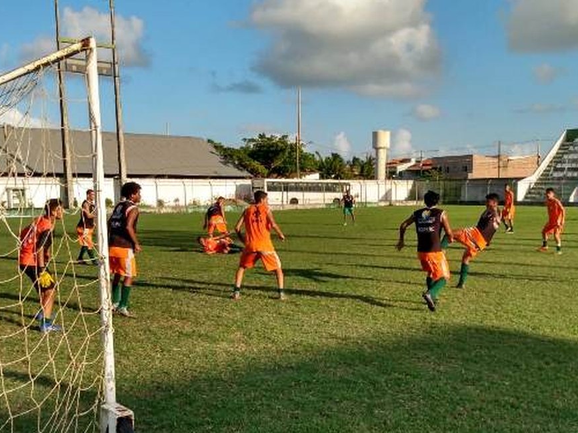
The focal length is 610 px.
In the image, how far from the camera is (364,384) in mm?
5438

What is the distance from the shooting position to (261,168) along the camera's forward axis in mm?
63190

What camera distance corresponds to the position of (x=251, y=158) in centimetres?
6471

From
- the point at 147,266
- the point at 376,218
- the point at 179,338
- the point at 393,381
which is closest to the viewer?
the point at 393,381

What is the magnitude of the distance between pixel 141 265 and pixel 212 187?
129 feet

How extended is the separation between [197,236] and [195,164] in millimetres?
39883

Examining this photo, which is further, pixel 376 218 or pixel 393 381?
pixel 376 218

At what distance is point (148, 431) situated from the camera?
442cm

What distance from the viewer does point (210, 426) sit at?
452cm

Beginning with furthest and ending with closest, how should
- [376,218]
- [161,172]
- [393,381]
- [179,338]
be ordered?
[161,172] → [376,218] → [179,338] → [393,381]

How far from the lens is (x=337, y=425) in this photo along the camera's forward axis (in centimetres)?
454

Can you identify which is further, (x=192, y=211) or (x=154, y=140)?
(x=154, y=140)

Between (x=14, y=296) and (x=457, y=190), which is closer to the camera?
(x=14, y=296)

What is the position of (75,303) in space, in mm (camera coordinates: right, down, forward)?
(-3238, 1317, 9213)

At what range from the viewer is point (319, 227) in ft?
84.0

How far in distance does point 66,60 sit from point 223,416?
9.79 feet

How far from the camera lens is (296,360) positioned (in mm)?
6165

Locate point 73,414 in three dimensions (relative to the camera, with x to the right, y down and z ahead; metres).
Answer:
(-1.72, 1.58, 4.87)

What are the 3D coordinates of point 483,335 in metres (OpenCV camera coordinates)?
(2.27, 1.39, 7.18)

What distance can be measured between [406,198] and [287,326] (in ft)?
195

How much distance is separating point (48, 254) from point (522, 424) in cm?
591

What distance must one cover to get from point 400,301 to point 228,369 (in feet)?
13.3

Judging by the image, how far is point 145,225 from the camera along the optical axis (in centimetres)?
2760
